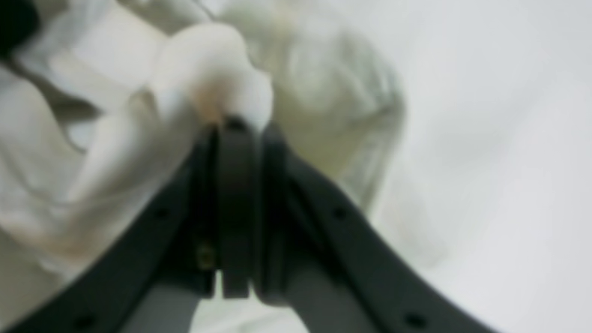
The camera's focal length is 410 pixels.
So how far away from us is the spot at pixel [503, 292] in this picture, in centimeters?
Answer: approximately 21.2cm
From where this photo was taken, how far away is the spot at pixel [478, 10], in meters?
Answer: approximately 0.217m
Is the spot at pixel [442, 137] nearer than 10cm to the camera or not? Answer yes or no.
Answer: no
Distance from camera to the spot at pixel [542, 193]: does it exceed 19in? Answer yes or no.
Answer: no
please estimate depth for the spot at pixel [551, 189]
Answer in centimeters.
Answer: approximately 21.9cm
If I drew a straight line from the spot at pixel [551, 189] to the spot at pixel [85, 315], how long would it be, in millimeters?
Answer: approximately 226mm
